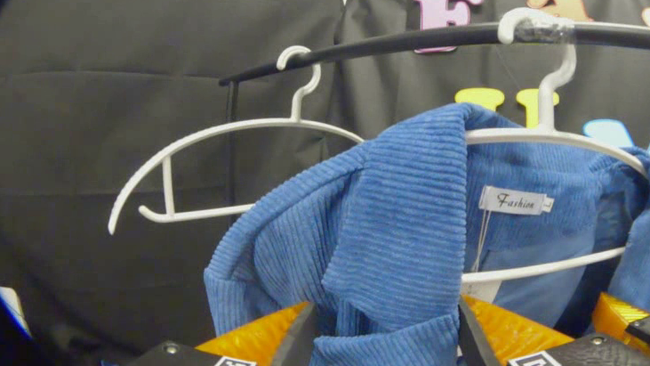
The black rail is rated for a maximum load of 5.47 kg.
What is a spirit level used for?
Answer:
A spirit level is used to check whether a surface is perfectly horizontal or vertical.
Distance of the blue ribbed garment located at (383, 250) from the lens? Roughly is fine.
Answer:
11 centimeters
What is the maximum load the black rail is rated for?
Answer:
The black rail is rated for a maximum load of 5.47 kg.
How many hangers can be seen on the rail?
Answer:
Two hangers
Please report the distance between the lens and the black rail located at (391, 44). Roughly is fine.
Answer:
21 centimeters
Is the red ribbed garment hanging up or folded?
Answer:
The ribbed garment is blue, not red, and it is hanging up.
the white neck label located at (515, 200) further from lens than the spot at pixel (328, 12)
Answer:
no
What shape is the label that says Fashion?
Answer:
The label is rectangular.
